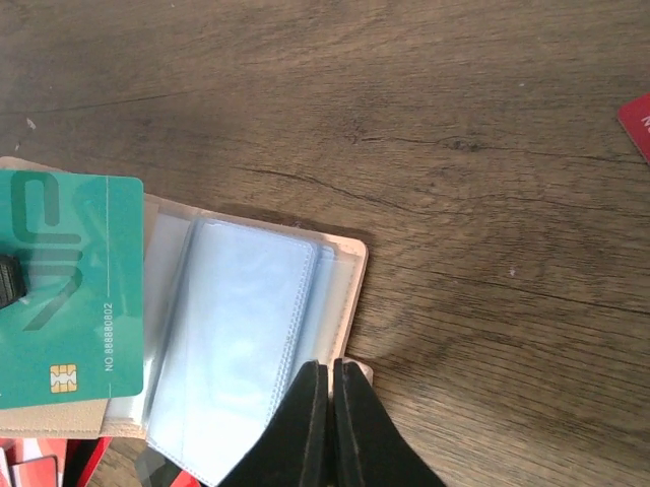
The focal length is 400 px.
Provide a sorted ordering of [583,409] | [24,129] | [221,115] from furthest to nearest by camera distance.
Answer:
[24,129], [221,115], [583,409]

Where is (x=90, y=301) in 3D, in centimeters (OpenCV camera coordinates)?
(-8.4, 2.1, 14.3)

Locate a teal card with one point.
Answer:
(72,304)

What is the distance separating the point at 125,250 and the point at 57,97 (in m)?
0.185

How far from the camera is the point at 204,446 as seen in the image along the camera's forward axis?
14.7 centimetres

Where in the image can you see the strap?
(368,373)

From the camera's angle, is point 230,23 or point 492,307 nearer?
point 492,307

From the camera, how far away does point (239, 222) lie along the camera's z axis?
16.5cm

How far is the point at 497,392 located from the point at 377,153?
0.089 meters

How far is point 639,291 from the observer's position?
4.12 inches

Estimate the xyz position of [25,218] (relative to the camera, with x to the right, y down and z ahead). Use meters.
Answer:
(-0.100, -0.008, 0.132)

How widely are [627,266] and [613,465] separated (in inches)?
2.05

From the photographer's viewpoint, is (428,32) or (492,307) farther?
(428,32)

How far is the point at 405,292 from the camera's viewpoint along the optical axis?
134 millimetres

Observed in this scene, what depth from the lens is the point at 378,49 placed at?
153mm

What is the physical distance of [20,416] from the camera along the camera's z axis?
0.146m

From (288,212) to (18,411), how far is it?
12.5cm

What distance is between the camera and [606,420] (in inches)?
4.08

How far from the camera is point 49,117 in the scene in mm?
262
